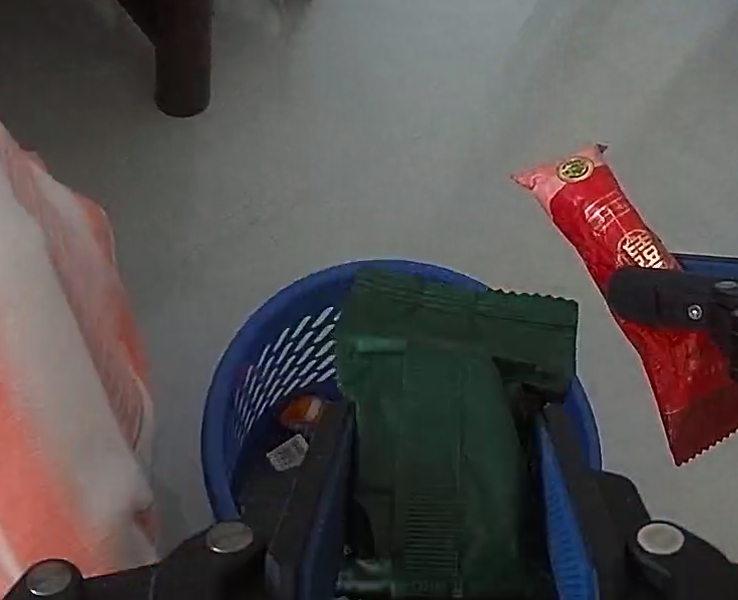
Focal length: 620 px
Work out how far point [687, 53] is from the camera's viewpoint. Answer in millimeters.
It's roughly 1240 mm from the lens.

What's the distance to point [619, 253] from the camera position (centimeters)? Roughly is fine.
Somewhere near 18 cm.

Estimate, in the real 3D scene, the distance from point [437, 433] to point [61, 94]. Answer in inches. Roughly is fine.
Close to 31 in.

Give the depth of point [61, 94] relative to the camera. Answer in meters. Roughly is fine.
0.71 m from the camera.

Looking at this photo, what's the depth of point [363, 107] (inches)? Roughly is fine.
Roughly 33 in.

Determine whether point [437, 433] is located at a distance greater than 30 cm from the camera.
No.

